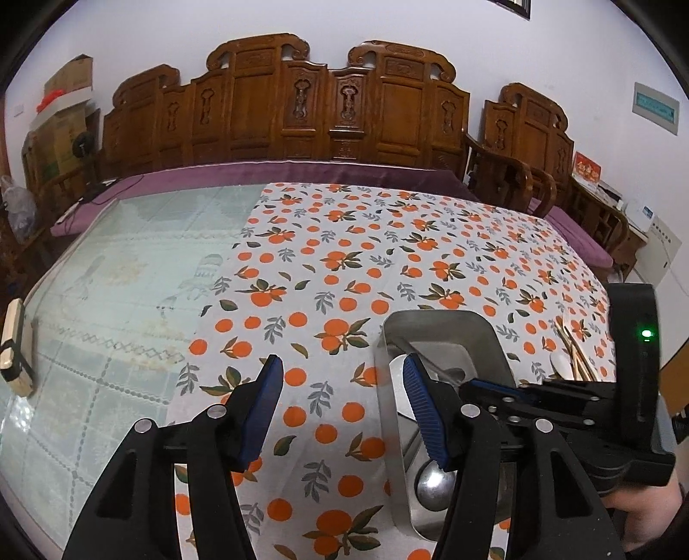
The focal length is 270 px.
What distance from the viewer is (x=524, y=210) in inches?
27.53

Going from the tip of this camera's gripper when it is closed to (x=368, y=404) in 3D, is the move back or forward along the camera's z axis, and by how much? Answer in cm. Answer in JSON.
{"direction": "forward", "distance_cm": 10.6}

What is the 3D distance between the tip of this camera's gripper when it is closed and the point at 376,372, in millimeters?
138

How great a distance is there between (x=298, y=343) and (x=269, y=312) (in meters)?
0.06

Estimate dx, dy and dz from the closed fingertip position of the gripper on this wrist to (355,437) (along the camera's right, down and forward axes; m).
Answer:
(0.011, 0.094, 0.082)

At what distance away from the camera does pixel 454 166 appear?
3.708ft

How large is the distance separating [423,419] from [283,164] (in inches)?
45.81

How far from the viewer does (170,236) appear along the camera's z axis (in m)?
0.42

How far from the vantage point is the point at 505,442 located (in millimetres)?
65

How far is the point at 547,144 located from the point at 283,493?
5.965 ft

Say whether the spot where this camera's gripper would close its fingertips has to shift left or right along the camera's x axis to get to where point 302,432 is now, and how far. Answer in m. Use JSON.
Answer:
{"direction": "left", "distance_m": 0.037}

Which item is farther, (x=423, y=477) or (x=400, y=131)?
(x=400, y=131)

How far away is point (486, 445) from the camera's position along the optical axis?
0.201ft

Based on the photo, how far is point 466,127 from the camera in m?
1.03

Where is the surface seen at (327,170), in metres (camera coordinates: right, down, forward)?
(-0.067, -0.499, 0.999)

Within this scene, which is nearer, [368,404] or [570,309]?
[368,404]

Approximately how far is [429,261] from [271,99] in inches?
44.35

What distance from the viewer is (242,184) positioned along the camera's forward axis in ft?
2.85

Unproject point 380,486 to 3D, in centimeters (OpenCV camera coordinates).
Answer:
(3.1, 16.4, 17.9)

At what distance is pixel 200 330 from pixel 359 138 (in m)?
1.13

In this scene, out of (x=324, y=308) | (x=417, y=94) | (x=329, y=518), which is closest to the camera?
(x=329, y=518)

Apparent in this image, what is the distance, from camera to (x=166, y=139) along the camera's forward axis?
3.275ft

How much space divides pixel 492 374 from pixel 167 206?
0.71 m

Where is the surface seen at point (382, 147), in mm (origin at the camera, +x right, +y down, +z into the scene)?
(181, -681, 1099)

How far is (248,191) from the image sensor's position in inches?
22.05

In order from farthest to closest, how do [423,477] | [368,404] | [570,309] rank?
[570,309], [368,404], [423,477]

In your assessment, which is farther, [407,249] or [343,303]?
[407,249]
